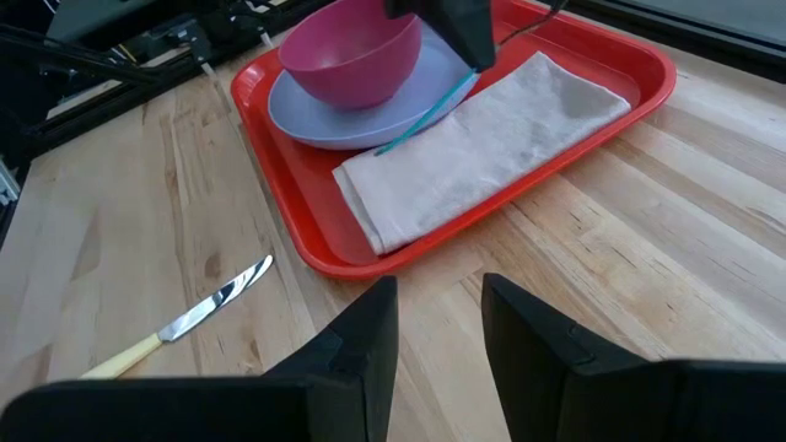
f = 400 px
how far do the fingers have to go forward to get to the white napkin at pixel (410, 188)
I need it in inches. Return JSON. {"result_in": 9.1}
